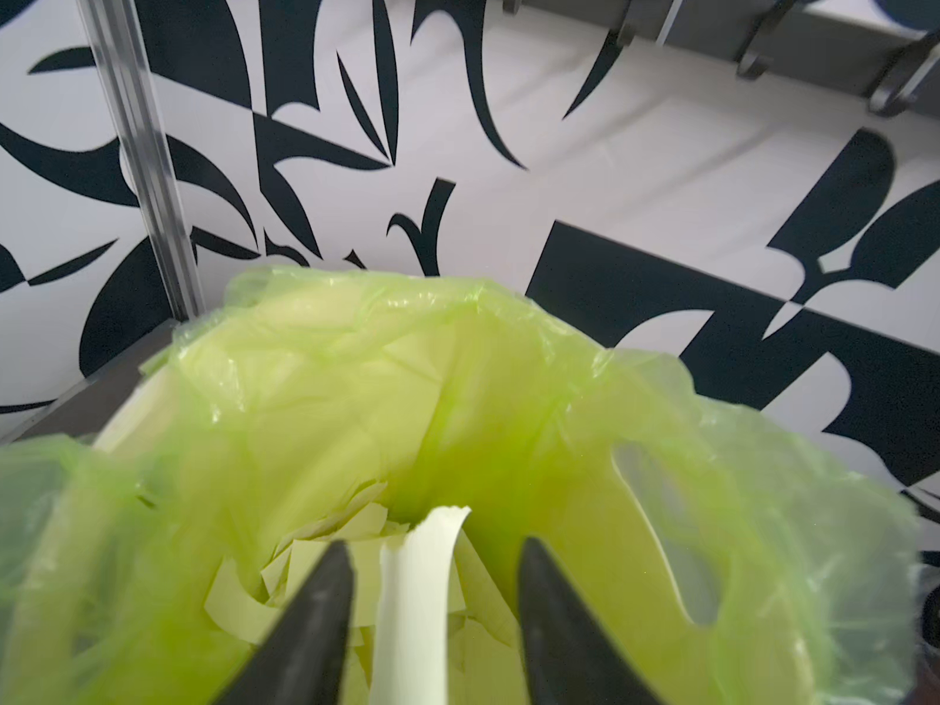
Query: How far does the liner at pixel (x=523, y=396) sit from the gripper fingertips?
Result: Something like 6.5 inches.
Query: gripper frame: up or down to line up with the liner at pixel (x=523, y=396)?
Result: It's down.
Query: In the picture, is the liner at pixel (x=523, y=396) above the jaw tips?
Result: Yes.
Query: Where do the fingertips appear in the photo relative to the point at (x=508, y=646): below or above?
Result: In the photo, the fingertips are above the point at (x=508, y=646).
